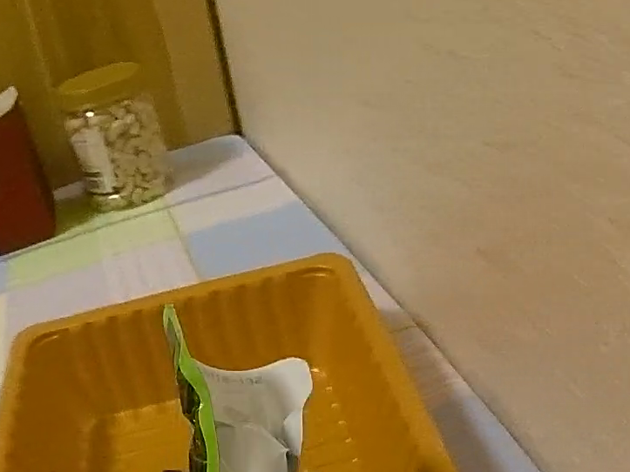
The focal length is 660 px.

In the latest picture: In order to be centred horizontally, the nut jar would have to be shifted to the right.
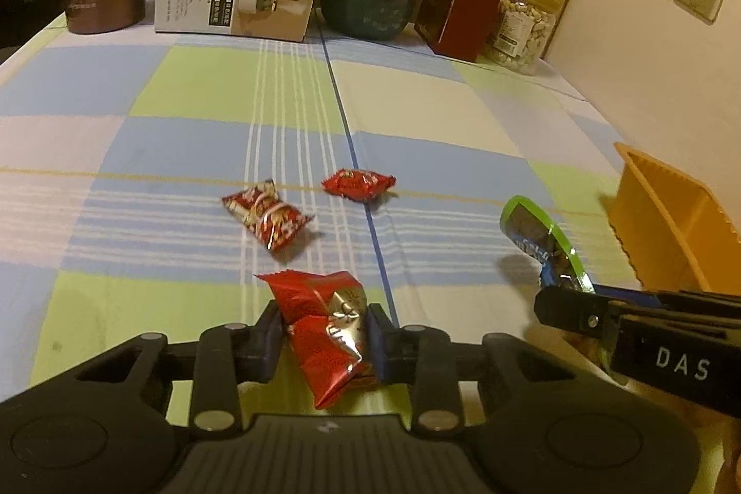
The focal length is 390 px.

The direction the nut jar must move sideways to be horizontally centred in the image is left.
